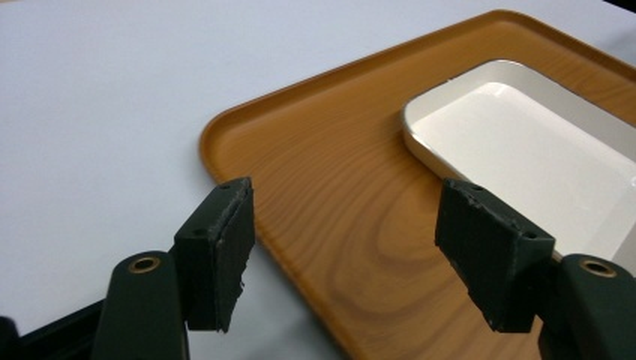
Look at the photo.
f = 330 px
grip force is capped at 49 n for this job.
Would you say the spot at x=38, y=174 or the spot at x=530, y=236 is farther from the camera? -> The spot at x=38, y=174
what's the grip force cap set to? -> 49 n
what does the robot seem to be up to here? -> probably handling a tray or dish
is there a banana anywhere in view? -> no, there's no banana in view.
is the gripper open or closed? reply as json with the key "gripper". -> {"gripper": "open"}
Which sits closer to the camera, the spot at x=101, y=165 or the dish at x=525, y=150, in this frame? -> The spot at x=101, y=165
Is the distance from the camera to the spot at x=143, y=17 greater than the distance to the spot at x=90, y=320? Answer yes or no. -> Yes
